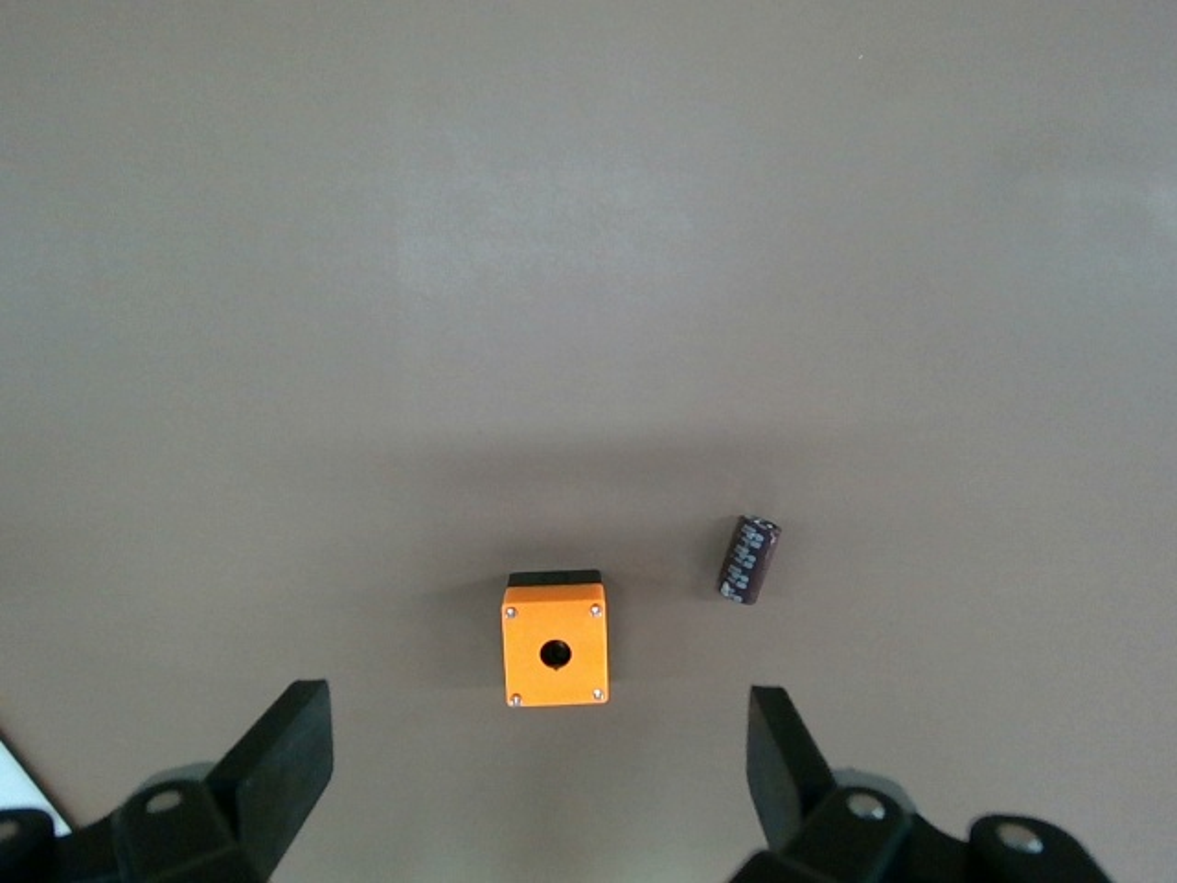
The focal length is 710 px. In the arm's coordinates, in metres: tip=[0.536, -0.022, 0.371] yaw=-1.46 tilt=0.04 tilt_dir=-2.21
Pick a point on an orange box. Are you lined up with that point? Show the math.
Orange box: at (554, 611)
Where the gripper would land: (560, 455)
Gap right in the image ≈ -0.005 m
Gap up in the image ≈ -0.099 m
Image right, in the arm's axes = (cos(yaw), sin(yaw)) = (cos(-1.46), sin(-1.46)) = (0.111, -0.994)
Image up, in the arm's axes = (-sin(yaw), cos(yaw)) = (0.994, 0.111)
Move = gap right × image right + gap up × image up = -0.005 × (0.111, -0.994) + (-0.099) × (0.994, 0.111) = (-0.099, -0.006) m
New position = tip + move = (0.536, -0.022) + (-0.099, -0.006) = (0.437, -0.028) m
Distance to move = √((-0.099)² + (-0.006)²) = 0.099 m
Lined up (within 0.02 m)? 0.099 ≥ 0.02, so no
